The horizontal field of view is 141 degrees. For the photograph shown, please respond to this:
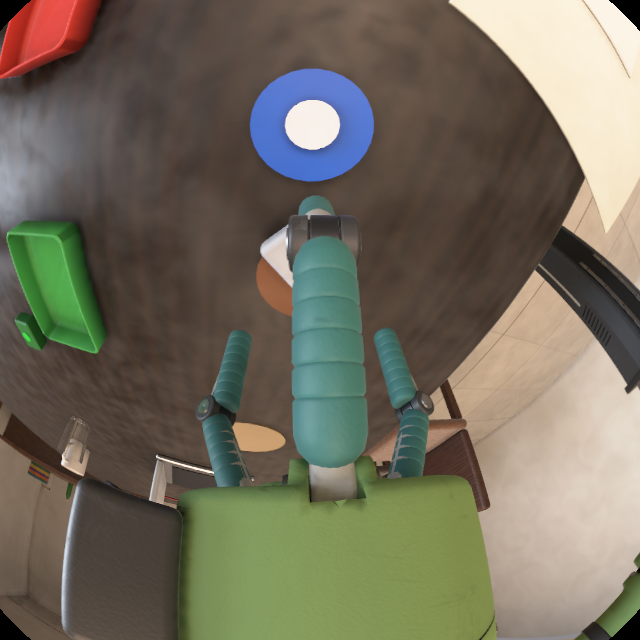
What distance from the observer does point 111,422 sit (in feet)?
1.171

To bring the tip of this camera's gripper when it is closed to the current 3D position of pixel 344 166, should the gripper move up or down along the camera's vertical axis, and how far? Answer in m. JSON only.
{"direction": "up", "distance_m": 0.079}

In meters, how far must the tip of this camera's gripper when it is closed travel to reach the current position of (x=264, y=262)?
0.060

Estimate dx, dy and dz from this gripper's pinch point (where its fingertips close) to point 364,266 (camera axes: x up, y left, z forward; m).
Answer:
(0.032, -0.034, 0.047)

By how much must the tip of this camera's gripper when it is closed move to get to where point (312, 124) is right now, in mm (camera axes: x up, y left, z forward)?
(94, 1, -24)

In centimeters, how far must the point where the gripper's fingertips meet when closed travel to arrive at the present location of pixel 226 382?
5.7

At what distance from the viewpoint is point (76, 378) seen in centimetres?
26.2

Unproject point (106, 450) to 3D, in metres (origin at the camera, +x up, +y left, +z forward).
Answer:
(-0.378, 0.619, 0.505)

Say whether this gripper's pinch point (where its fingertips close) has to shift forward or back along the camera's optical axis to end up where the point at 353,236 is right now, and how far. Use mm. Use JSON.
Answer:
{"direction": "back", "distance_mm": 77}

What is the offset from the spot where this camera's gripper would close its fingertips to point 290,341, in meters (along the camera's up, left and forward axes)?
(-0.024, 0.023, 0.094)

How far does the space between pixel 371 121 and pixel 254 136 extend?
6.3 cm

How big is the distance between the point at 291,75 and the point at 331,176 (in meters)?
0.063

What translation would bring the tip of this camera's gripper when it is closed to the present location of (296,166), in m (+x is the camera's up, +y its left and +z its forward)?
(0.079, 0.010, -0.006)

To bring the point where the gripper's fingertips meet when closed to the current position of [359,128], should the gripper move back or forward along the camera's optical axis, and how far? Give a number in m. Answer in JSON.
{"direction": "back", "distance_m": 0.019}

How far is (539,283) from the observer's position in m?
1.135

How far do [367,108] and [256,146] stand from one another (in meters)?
0.063

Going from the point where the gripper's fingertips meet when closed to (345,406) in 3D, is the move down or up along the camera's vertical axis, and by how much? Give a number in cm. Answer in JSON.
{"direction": "down", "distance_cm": 2.0}

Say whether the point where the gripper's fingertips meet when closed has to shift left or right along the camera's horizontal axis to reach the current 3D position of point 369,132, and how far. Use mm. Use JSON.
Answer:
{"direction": "right", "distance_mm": 30}

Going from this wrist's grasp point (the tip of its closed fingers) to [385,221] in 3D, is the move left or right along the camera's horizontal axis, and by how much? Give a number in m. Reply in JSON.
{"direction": "right", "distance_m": 0.045}

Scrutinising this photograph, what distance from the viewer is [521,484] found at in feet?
6.602
